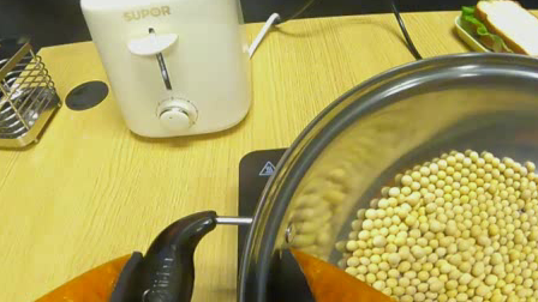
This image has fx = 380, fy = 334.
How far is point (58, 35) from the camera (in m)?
0.58
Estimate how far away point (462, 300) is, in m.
0.13
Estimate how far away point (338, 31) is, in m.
0.46
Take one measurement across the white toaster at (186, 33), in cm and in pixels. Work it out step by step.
True size ≈ 11.4 cm
Edges: (99, 53), (242, 22)
Apparent size = √((242 − 99)² + (53 − 22)²) = 146 px
